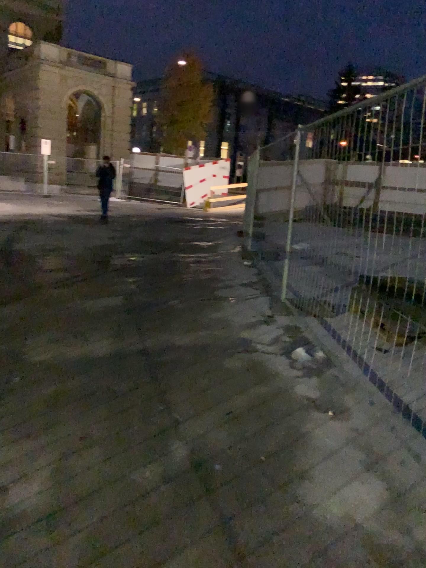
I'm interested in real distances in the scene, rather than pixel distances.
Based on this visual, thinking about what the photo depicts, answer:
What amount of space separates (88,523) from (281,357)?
2.21 m

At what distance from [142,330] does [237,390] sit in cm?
142

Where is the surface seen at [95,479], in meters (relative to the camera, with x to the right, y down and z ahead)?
(-0.54, 0.93, 2.18)

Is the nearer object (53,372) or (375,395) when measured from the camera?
(375,395)

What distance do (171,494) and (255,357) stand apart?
1795 millimetres

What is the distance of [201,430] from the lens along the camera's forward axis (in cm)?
266

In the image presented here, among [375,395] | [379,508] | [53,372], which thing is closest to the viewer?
[379,508]

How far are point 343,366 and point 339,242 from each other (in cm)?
97

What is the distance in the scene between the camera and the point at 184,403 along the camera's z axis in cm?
295

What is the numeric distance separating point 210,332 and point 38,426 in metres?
2.00

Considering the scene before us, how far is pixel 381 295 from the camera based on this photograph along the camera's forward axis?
8.88 feet

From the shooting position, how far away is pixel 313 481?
2270 millimetres

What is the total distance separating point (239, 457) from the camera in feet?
7.97

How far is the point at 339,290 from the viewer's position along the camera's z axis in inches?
134

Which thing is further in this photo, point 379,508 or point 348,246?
point 348,246

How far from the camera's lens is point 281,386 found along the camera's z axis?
10.7ft

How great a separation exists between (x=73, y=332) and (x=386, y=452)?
2.72 m

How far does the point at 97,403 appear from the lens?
114 inches

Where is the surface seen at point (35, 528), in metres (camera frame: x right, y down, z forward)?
(-0.70, 0.99, 1.87)

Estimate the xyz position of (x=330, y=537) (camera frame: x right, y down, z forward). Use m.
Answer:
(0.48, 1.06, 1.92)

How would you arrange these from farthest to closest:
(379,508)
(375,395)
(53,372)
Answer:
(53,372), (375,395), (379,508)

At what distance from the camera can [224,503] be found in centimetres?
208

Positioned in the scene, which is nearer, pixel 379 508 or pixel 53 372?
pixel 379 508
